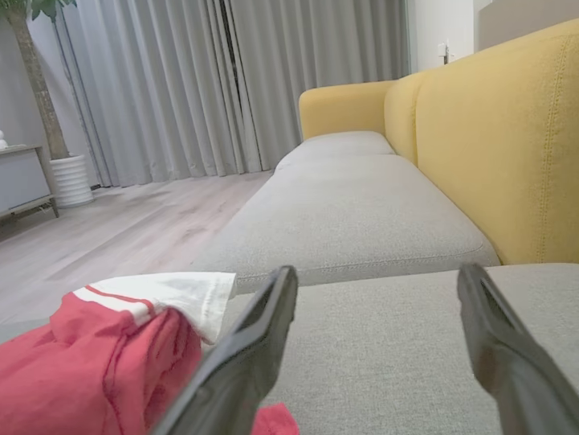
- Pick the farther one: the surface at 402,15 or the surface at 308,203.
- the surface at 402,15
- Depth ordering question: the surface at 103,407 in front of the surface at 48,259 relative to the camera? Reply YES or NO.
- YES
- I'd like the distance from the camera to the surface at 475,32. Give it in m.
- approximately 1.65m
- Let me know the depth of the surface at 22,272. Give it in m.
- approximately 1.98m
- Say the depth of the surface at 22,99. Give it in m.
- approximately 3.42m
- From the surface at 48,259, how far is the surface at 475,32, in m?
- approximately 2.25m
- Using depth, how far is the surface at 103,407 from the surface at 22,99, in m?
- approximately 3.84m
